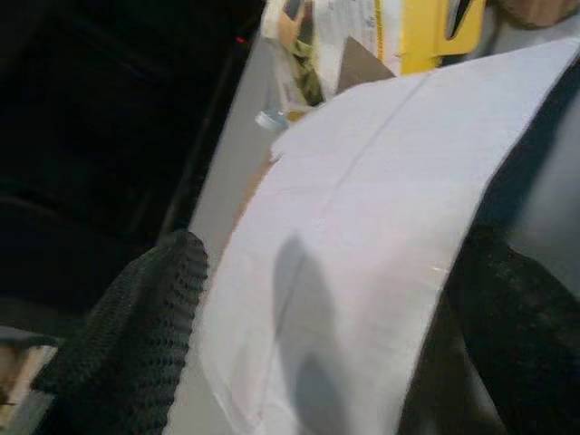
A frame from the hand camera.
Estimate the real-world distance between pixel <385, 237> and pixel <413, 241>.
0.9 cm
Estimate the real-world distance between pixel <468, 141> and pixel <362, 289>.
4.6 cm
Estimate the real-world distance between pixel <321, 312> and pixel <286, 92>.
25.0 cm
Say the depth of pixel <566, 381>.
6.0 cm
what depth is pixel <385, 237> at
9.5 cm
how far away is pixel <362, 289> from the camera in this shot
9.4 cm
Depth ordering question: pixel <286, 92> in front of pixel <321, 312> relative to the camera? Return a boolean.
false
